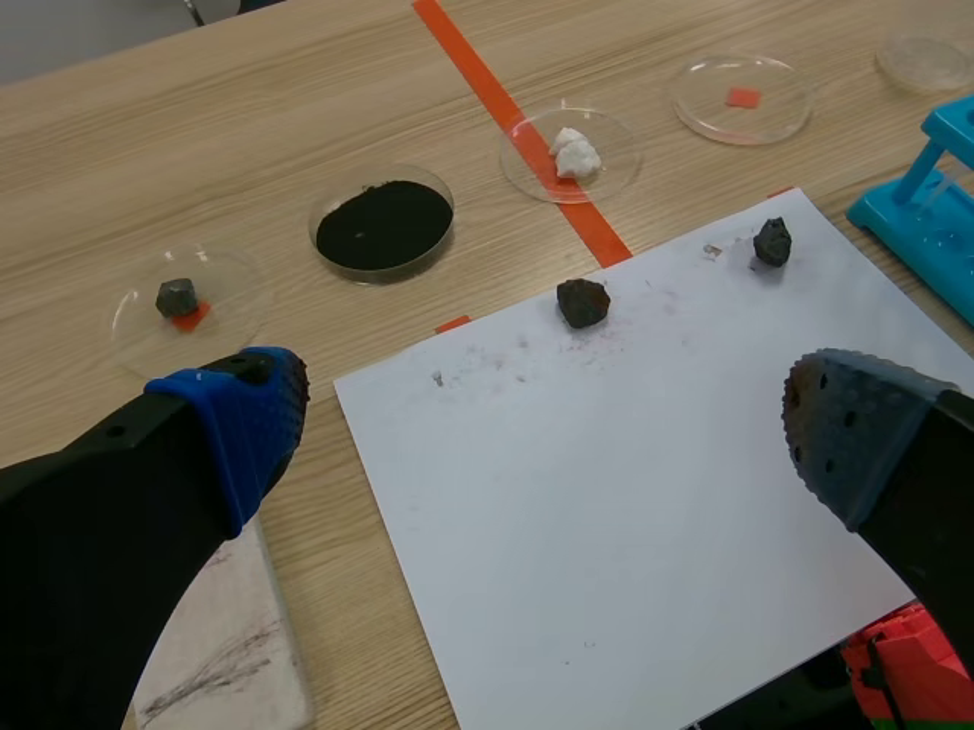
In terms of the image's left and right, which way does the rough black mineral chunk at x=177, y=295 go to reach the smaller dark mineral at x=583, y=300?

right

In the photo, does the rough black mineral chunk lie right or left of the white paper at x=620, y=555?

left

Is the width of the smaller dark mineral over 1 centimetre?

yes

